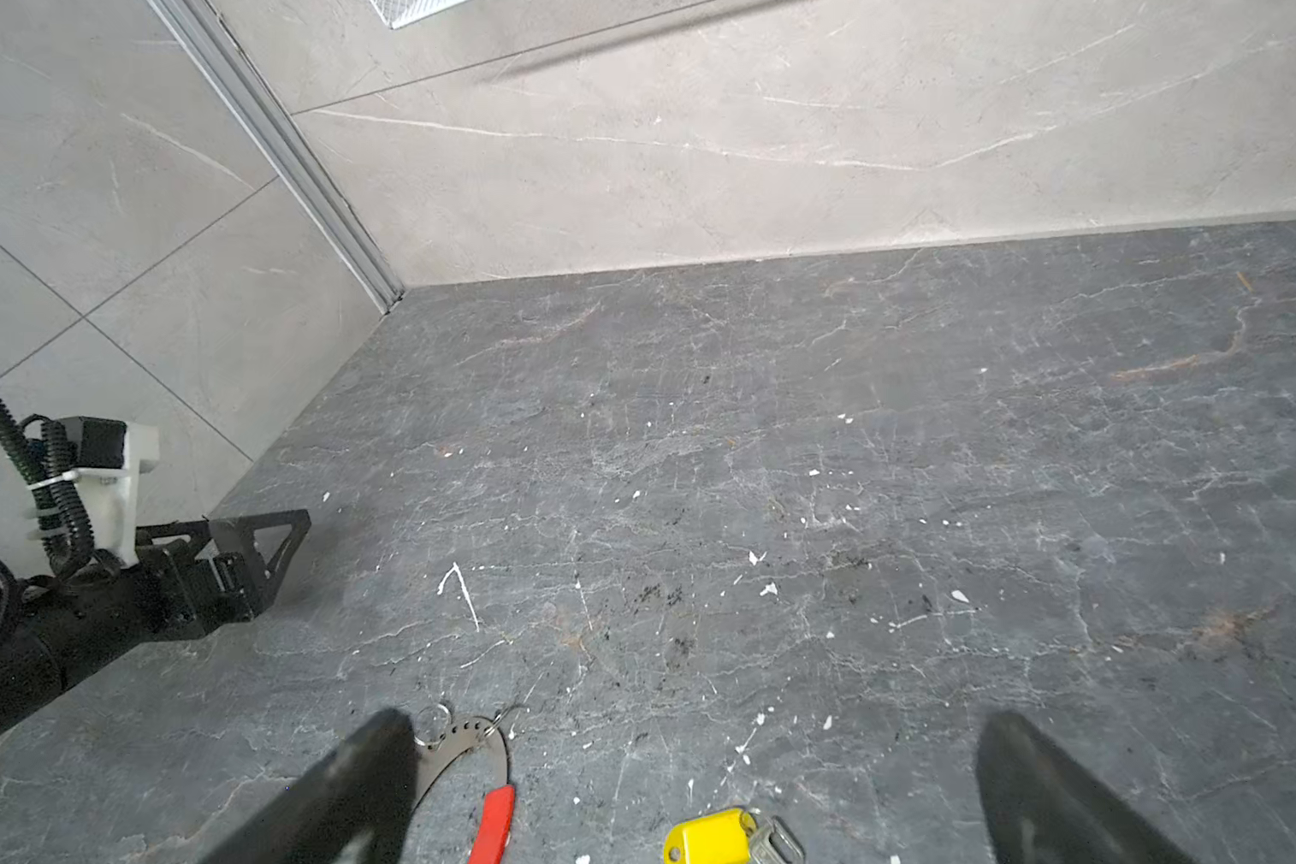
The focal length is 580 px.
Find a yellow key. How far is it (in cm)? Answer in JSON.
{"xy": [704, 847], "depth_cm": 28.7}
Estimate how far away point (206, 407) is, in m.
0.672
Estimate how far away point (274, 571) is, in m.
0.425
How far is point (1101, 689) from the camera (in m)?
0.287
